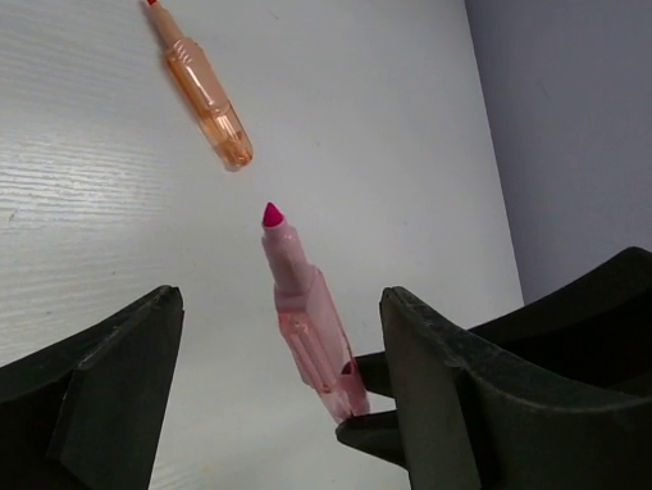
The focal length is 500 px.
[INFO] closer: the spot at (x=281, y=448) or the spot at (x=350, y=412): spot at (x=350, y=412)
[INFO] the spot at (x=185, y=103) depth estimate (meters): 0.311
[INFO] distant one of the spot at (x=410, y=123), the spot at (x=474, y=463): spot at (x=410, y=123)
